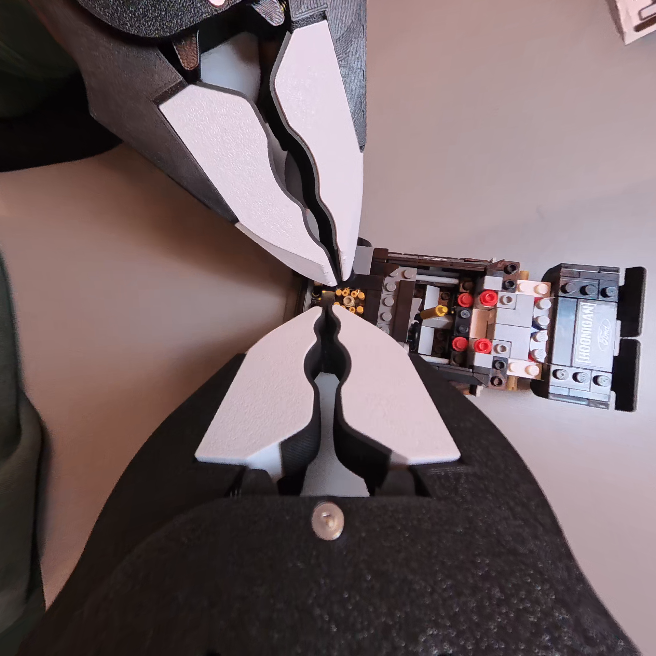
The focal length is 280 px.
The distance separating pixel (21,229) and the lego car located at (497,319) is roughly 0.349 m.
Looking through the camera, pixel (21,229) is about 0.221 m away.
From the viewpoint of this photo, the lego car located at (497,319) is 0.137 m away.
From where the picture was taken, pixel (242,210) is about 0.107 m away.
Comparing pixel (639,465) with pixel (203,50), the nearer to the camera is pixel (203,50).
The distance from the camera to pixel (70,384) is 0.201 m.
